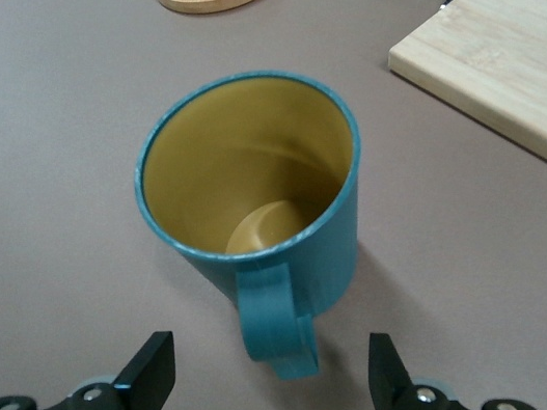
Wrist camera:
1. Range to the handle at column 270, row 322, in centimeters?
12.6
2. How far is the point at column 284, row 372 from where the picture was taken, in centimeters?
17.5
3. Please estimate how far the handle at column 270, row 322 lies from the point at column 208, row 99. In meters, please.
0.094
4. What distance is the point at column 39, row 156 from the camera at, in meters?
0.309
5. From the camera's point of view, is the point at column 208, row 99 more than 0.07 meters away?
Yes
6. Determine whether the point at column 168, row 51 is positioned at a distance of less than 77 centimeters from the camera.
Yes
